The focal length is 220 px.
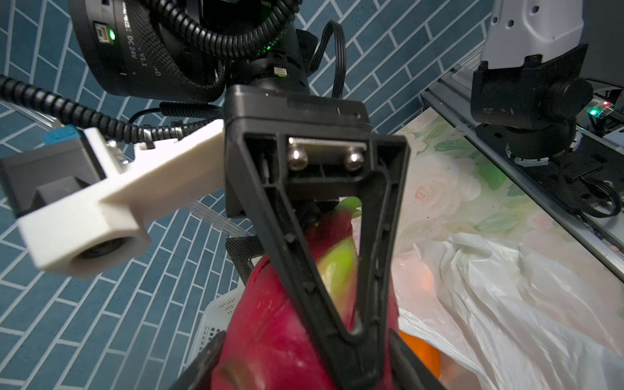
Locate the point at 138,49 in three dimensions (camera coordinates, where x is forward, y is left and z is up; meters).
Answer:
(0.103, 0.078, 0.072)

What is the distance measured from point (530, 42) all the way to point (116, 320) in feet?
2.567

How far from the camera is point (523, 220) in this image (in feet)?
0.957

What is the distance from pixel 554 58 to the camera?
0.638 feet

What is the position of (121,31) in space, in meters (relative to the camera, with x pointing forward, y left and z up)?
(0.099, 0.082, 0.077)

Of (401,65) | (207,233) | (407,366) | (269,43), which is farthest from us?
(207,233)

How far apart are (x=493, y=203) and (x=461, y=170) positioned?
84 millimetres

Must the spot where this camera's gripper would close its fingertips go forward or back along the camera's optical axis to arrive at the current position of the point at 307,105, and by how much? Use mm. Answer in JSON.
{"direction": "back", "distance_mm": 19}

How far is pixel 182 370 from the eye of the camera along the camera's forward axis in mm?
531

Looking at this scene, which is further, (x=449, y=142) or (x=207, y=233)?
(x=207, y=233)

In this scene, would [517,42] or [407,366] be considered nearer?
[407,366]

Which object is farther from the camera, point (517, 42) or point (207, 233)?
point (207, 233)

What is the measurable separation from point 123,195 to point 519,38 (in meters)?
0.334

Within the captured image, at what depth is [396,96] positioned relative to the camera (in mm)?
565

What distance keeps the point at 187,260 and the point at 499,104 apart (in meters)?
0.763

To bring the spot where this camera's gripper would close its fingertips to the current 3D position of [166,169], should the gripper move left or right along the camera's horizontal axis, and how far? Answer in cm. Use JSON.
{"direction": "left", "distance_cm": 5.2}

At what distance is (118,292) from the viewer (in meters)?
0.514

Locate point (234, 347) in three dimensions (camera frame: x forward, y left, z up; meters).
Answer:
(0.068, 0.022, -0.039)

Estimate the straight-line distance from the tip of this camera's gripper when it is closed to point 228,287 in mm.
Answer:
714

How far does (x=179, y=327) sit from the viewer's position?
572mm

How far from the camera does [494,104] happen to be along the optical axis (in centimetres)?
25.1

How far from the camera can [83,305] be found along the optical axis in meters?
0.459

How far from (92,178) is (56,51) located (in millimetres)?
678

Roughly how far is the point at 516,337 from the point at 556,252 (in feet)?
0.499

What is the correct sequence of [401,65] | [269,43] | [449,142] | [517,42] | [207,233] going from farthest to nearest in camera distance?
1. [207,233]
2. [401,65]
3. [449,142]
4. [517,42]
5. [269,43]

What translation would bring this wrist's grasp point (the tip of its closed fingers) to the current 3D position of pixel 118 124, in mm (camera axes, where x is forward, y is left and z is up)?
(6, 84, 89)

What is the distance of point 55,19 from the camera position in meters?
0.440
